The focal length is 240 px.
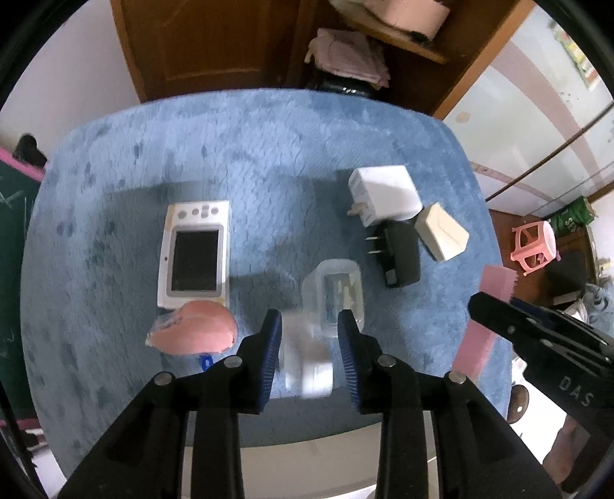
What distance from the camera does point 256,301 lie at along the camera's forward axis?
18.4 centimetres

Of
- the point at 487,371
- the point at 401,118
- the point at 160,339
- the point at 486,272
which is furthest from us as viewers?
the point at 401,118

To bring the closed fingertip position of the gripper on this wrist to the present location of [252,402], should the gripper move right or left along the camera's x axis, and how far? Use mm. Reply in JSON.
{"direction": "left", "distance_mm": 18}

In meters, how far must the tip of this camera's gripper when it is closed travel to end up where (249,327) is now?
0.07

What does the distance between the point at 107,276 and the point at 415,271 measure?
283mm

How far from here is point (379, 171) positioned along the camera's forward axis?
0.20 meters

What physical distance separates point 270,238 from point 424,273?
0.15m

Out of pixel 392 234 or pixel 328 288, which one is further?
pixel 392 234

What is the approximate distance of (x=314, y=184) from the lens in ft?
0.72

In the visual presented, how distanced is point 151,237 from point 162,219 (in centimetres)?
1.9

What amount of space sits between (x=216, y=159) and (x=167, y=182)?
0.181 ft

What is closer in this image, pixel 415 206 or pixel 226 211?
pixel 226 211

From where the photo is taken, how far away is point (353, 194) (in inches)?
8.74

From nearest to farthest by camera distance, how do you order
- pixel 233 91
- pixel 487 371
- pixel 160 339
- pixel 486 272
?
pixel 486 272
pixel 160 339
pixel 487 371
pixel 233 91

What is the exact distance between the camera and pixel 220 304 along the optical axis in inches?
6.06

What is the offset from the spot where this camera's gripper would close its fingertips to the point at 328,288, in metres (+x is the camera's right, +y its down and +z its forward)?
(0.013, -0.015, 0.012)

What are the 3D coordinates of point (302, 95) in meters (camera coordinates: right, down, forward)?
(-0.007, -0.209, 0.254)

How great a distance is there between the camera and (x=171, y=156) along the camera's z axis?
0.20 meters

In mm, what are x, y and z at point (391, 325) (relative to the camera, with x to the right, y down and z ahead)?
(75, 62, 197)

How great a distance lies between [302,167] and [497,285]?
0.20 m

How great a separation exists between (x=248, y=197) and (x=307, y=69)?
1.06 metres

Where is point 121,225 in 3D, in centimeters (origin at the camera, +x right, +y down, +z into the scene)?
(-18.2, -3.0, 17.6)

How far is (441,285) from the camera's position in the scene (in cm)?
21.8

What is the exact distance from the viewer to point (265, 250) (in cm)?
19.6

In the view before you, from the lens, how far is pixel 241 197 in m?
0.20

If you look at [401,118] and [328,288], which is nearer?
[328,288]

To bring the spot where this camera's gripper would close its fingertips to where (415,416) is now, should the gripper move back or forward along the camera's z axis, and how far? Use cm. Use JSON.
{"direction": "back", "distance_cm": 8.1}
